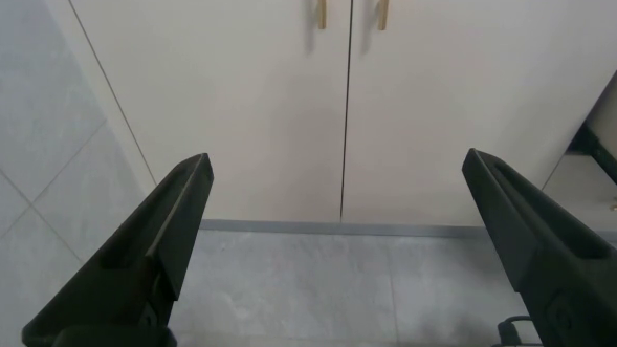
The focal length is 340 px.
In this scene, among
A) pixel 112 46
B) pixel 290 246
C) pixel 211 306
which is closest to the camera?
pixel 112 46

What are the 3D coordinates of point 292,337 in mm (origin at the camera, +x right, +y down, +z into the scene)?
(-33, 339, 701)

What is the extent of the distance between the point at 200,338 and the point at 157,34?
58.3 cm

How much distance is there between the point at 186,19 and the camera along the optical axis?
0.489 meters

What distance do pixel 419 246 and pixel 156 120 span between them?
0.652 meters

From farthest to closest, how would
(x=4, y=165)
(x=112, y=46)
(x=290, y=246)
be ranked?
(x=290, y=246) → (x=112, y=46) → (x=4, y=165)

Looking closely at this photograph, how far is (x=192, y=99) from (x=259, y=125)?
4.71 inches

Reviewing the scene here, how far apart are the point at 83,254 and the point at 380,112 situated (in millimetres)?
554

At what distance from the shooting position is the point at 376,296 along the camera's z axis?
0.755m

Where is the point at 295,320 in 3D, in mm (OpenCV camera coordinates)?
(-27, 314, 724)

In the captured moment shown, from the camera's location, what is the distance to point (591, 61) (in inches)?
19.10

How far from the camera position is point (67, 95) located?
531mm

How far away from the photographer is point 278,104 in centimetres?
57.5

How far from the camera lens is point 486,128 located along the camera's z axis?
0.578 metres

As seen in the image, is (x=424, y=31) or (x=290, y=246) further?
(x=290, y=246)

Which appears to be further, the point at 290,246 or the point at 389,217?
the point at 290,246

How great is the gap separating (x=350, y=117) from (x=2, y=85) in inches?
18.93

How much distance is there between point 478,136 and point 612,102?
0.641 feet

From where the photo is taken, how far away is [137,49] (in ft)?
1.730

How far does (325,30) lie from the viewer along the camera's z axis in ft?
1.595

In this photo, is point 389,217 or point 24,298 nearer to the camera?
point 24,298

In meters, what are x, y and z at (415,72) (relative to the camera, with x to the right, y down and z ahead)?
(0.163, -0.154, 0.520)

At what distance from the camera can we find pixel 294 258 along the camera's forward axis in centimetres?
82.7
